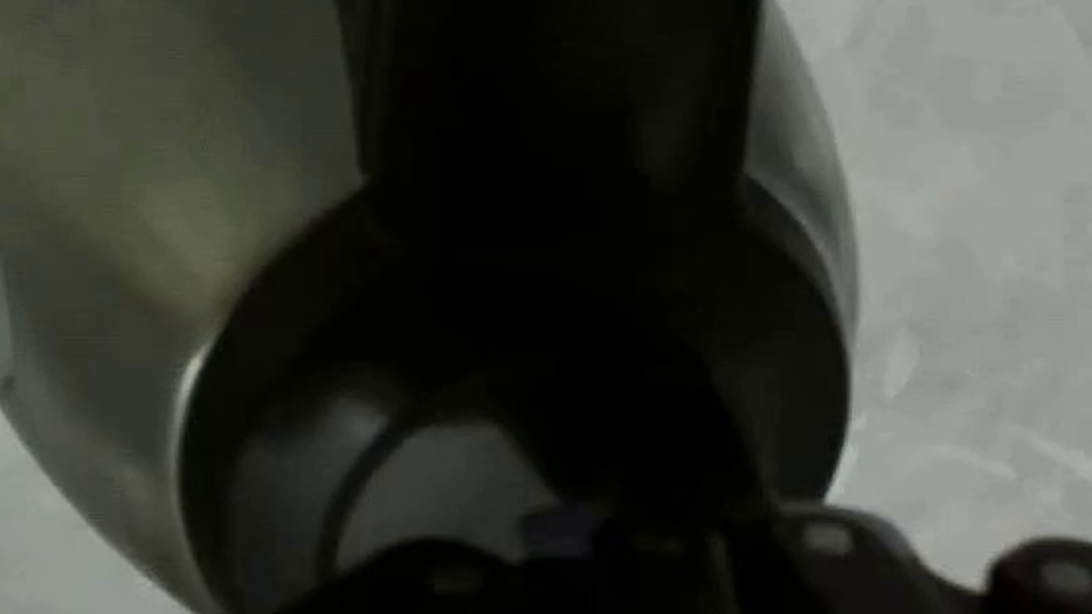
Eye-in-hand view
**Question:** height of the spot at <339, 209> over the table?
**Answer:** About 22 cm.

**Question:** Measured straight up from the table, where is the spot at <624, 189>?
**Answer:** About 23 cm.

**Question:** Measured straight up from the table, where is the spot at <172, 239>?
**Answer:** About 21 cm.

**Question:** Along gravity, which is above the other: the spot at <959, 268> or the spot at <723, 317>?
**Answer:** The spot at <723, 317>.

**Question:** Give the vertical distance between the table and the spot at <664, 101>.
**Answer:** About 23 cm.

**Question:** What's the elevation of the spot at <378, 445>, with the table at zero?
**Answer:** About 23 cm.

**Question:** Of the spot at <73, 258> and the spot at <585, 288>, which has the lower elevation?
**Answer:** The spot at <73, 258>.

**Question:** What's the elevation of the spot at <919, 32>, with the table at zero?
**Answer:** About 0 cm.

